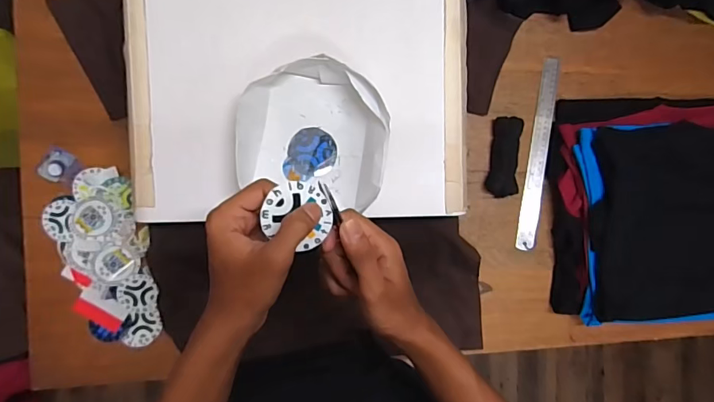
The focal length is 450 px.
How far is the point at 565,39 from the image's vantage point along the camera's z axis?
0.759 m

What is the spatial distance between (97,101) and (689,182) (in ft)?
3.195

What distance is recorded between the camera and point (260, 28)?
55.2 cm

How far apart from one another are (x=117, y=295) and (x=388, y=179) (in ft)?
1.423

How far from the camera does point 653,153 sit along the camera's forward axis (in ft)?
2.364

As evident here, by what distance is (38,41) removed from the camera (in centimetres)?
68.4

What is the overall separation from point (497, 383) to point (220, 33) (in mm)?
1406

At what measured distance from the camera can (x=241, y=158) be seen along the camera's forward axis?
0.535m

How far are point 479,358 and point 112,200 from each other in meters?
1.239

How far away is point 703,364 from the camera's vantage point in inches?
61.30

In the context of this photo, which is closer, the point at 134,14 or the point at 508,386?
the point at 134,14

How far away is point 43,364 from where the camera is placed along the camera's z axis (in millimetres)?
669

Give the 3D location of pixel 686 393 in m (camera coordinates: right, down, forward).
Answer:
(1.253, 0.731, 1.562)

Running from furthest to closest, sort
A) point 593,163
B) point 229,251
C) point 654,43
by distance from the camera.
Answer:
point 654,43
point 593,163
point 229,251

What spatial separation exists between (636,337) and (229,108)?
2.504 feet

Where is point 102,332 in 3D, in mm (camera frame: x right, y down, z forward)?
(-367, 194, 675)

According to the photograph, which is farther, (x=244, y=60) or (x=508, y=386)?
(x=508, y=386)

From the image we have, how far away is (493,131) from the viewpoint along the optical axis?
74.1 centimetres

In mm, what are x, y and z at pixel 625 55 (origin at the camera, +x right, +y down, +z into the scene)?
(470, -253, 767)

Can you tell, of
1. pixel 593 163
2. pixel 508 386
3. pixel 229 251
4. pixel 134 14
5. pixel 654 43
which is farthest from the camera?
pixel 508 386

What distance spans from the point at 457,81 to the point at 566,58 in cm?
31.2

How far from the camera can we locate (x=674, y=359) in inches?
61.11
